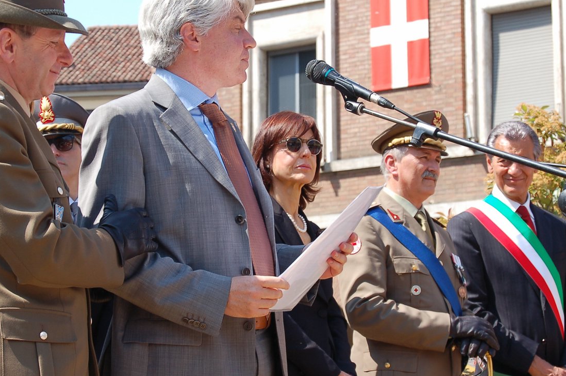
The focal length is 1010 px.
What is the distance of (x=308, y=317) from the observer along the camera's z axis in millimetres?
5159

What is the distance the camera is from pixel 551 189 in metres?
9.56

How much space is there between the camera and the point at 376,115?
4.68 metres

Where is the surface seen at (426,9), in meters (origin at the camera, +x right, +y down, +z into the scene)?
(2.54, -3.16, 17.94)

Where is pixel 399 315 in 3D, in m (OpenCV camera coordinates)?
(0.60, 0.66, 5.27)

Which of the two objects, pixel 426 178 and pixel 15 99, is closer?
pixel 15 99

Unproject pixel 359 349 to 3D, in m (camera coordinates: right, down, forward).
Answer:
(0.42, 0.88, 5.55)

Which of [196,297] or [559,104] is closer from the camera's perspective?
[196,297]

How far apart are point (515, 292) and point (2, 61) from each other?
12.5 feet

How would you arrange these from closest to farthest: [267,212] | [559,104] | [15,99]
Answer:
[15,99]
[267,212]
[559,104]

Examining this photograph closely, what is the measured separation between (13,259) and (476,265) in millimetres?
3892

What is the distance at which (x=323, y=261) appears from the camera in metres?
3.77

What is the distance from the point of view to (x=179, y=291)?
3.37m

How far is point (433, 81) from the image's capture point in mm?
17727

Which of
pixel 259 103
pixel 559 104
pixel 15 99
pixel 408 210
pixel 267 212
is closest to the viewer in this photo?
pixel 15 99

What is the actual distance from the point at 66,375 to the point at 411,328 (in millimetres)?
2602

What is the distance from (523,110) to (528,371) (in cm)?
570

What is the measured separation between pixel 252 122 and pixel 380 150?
530 inches

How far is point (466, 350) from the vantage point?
5.25m

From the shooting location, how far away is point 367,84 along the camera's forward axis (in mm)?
18228

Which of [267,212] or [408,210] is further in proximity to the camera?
[408,210]

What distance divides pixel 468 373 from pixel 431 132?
1510 mm

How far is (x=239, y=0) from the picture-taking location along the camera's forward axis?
401 cm
